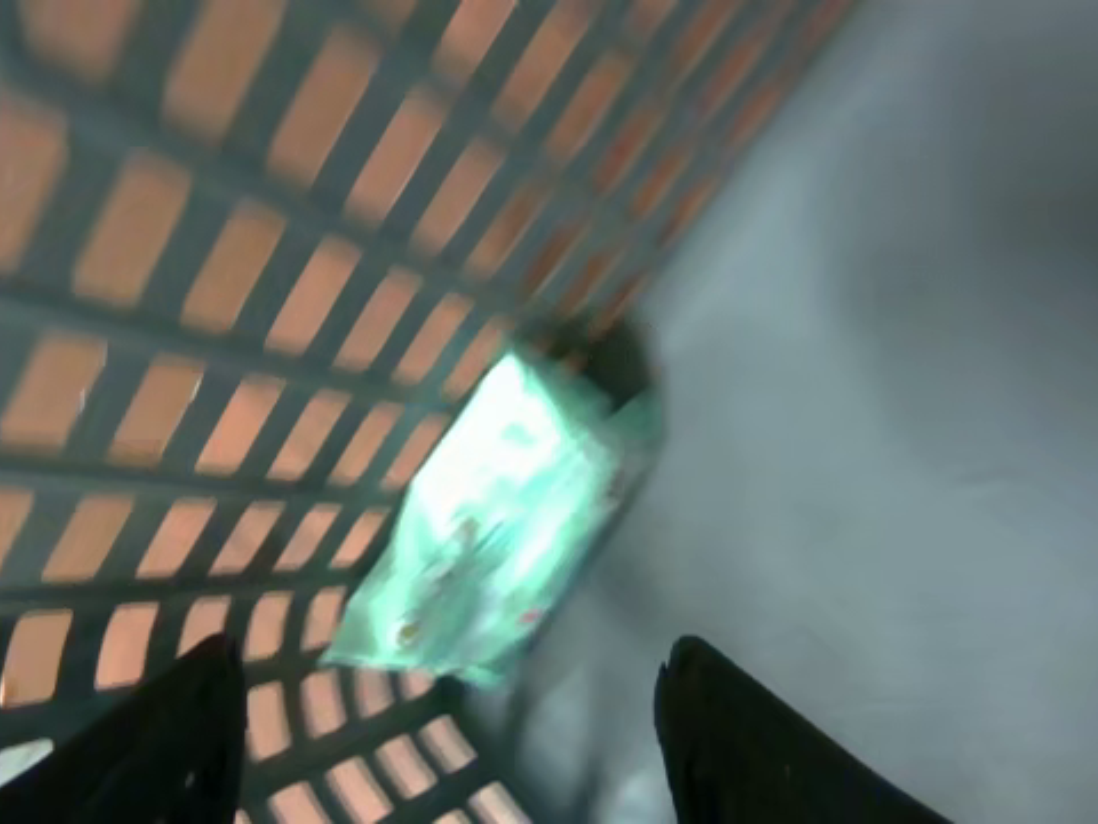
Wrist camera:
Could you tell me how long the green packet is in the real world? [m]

About 0.110 metres, I think.

